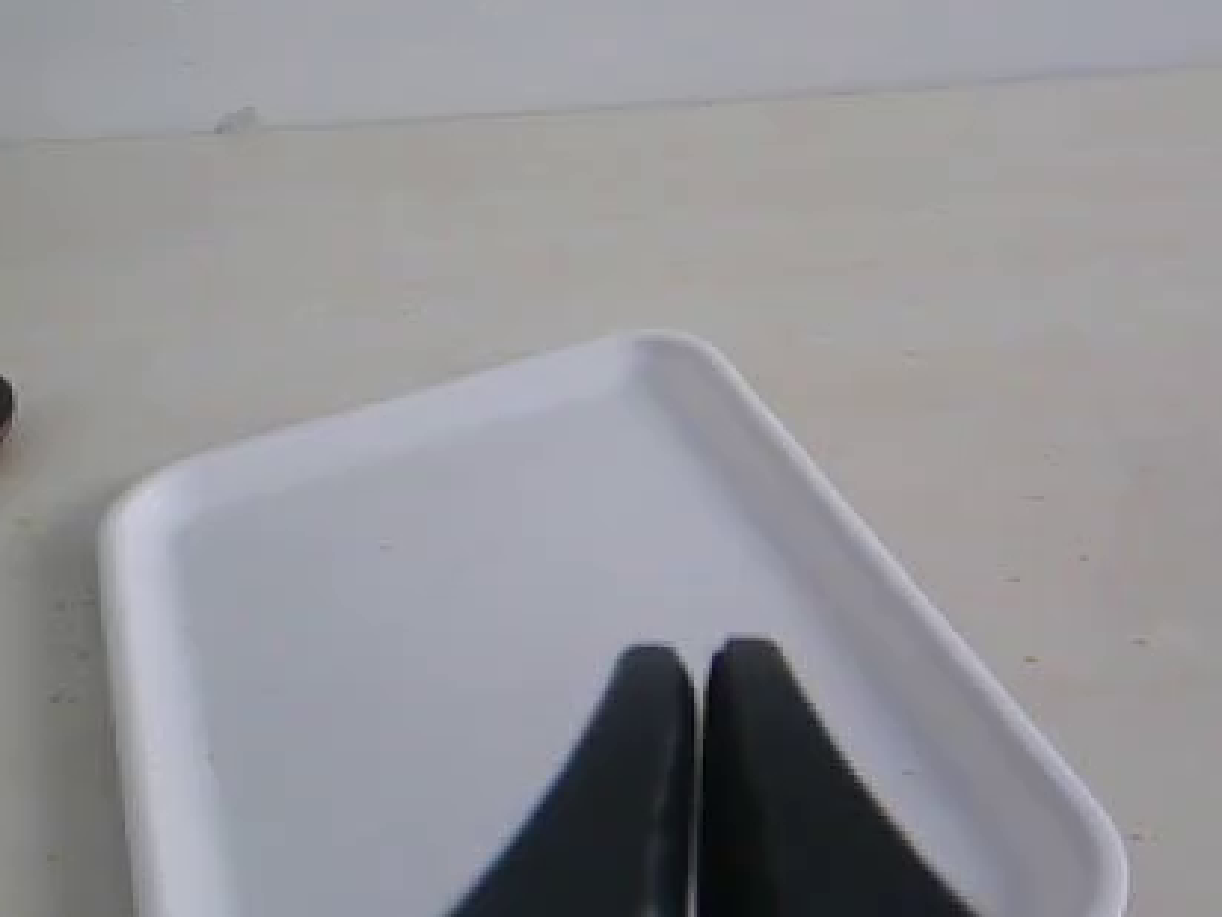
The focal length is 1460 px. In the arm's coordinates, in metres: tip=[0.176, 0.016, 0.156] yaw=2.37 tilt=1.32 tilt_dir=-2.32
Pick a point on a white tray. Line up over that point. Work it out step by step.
White tray: pixel (360, 600)
Where the gripper would land: below the picture
Gap right in the picture ≈ -0.110 m
Gap up in the picture ≈ 0.219 m
Picture right, in the arm's axes = (cos(yaw), sin(yaw)) = (cos(2.37), sin(2.37)) = (-0.717, 0.697)
Picture up, in the arm's axes = (-sin(yaw), cos(yaw)) = (-0.697, -0.717)
Move = gap right × picture right + gap up × picture up = -0.110 × (-0.717, 0.697) + 0.219 × (-0.697, -0.717) = (-0.074, -0.234) m
Goal = tip + move = (0.176, 0.016) + (-0.074, -0.234) = (0.102, -0.218) m
Length of the move = √((-0.074)² + (-0.234)²) = 0.245 m
Already lined up (within 0.02 m)? 0.245 ≥ 0.02, so no
